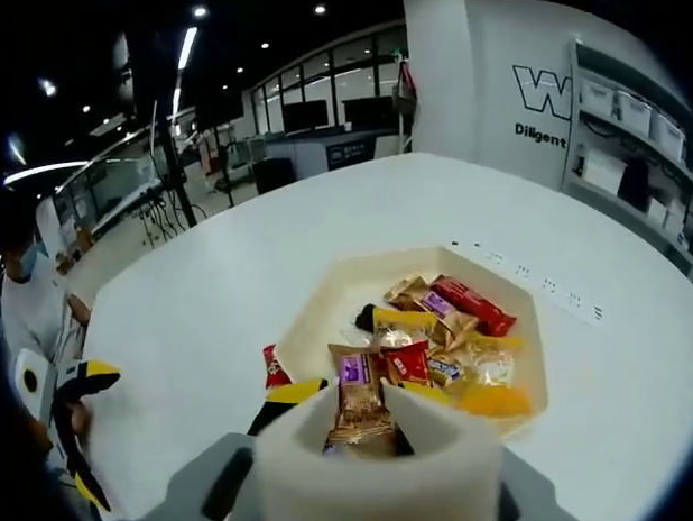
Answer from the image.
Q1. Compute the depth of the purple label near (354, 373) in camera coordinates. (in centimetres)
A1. 12.1 cm

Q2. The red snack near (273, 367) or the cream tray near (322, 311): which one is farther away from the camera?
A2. the cream tray

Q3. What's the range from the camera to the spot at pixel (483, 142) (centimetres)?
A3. 187.0 cm

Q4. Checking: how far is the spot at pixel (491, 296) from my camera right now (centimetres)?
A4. 19.5 cm

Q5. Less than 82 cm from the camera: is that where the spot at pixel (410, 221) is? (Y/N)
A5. Y

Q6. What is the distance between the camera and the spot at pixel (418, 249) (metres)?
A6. 0.248 m

